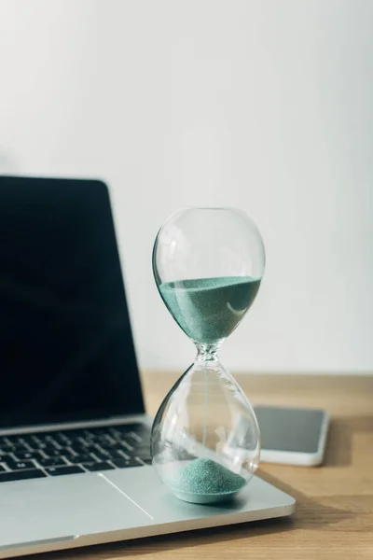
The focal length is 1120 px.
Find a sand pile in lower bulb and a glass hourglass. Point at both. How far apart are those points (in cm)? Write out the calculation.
Sand pile in lower bulb: at (206, 479), depth ≈ 57.0 cm
Glass hourglass: at (207, 317), depth ≈ 56.4 cm
Offset in the image plane ≈ 8.2 cm
Depth offset = 57.0 − 56.4 = 0.6 cm
Straight-line distance = √(offset in the image plane² + depth offset²) = √(8.2² + 0.6²) = 8.2 cm
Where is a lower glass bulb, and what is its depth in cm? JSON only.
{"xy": [205, 435], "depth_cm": 57.7}
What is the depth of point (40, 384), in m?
0.785
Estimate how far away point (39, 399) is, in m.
0.776
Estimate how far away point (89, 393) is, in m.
0.793
